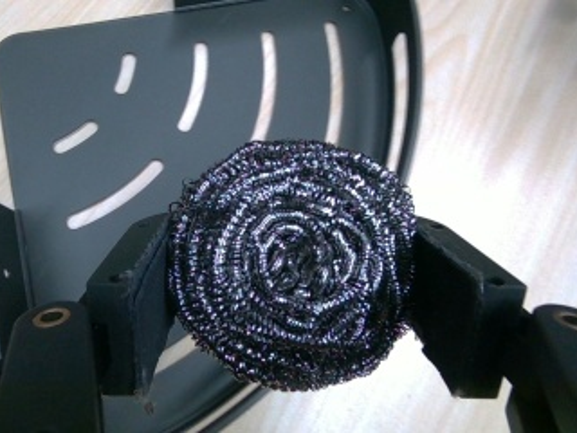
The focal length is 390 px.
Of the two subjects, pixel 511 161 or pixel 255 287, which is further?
pixel 511 161

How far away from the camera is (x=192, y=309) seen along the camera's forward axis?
84 millimetres

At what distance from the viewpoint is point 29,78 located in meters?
0.197

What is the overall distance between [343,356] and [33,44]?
0.748 ft

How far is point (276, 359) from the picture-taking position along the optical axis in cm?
8.3

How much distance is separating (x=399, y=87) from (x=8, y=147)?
215 mm

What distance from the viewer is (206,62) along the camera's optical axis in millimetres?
220

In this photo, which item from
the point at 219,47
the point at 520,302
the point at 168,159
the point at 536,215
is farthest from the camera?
the point at 536,215

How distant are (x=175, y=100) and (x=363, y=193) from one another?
0.158 meters

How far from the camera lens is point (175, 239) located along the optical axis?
0.284ft

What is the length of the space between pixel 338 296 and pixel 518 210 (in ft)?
0.667

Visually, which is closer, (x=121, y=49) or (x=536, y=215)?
(x=121, y=49)

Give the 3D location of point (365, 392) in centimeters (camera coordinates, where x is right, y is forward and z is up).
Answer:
(3.8, 20.0, -8.8)

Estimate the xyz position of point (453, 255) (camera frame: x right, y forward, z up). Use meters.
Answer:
(0.033, 0.081, -0.008)

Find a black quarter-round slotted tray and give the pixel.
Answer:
(76,100)

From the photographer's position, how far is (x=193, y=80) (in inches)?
8.52

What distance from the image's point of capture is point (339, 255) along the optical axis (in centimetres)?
8.6

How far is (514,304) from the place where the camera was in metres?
0.073
